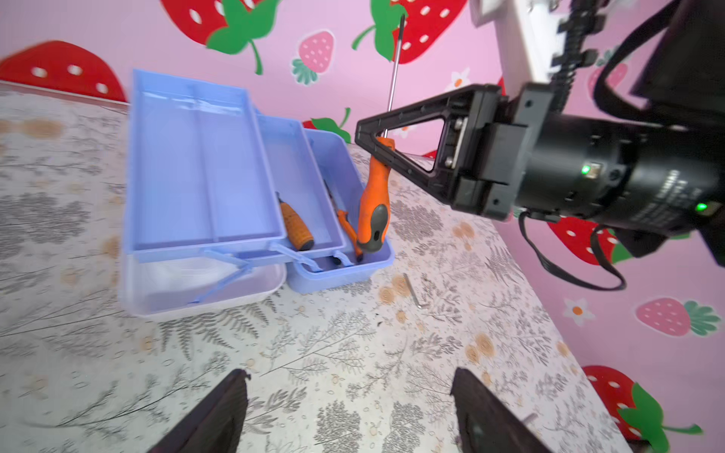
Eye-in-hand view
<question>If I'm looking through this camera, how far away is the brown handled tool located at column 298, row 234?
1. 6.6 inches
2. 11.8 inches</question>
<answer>2</answer>
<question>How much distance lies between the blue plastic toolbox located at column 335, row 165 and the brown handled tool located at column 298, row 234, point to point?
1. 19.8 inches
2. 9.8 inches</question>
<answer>2</answer>
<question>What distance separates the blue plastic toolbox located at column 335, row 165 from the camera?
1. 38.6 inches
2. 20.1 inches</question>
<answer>2</answer>
